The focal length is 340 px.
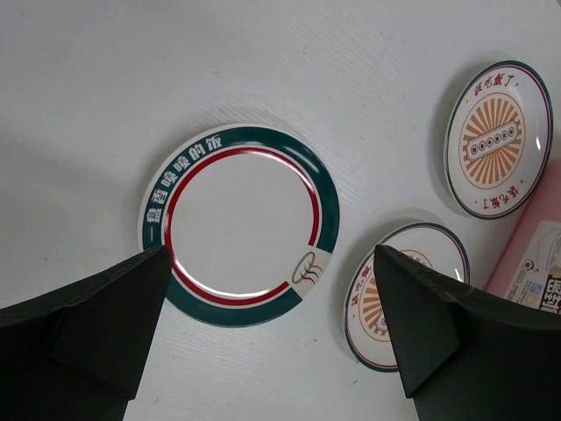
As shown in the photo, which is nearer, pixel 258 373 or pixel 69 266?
pixel 69 266

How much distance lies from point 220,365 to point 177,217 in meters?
0.151

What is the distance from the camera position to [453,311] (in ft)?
0.265

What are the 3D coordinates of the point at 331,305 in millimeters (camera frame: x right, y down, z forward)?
(52, 95, 363)

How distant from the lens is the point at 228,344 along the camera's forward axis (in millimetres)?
325

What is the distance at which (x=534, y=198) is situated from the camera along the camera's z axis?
44.6 centimetres

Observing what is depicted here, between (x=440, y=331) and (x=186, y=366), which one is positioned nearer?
(x=440, y=331)

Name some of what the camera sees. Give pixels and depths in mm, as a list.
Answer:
- green-rimmed plate (239, 223): 304 mm
- sunburst plates (369, 310): 382 mm
- rack (529, 254): 419 mm

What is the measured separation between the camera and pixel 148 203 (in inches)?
10.15

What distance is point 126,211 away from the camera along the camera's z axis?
0.267 metres

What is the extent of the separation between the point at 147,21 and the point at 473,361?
28.3cm

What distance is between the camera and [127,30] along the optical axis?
0.802 feet

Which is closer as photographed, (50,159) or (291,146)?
(50,159)

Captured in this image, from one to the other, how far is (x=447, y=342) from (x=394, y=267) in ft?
0.139

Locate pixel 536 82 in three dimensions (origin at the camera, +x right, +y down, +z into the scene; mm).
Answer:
(294, -154, 395)

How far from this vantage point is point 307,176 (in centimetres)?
31.5

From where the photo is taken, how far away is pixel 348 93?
1.055 ft

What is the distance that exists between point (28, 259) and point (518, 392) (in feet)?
0.970
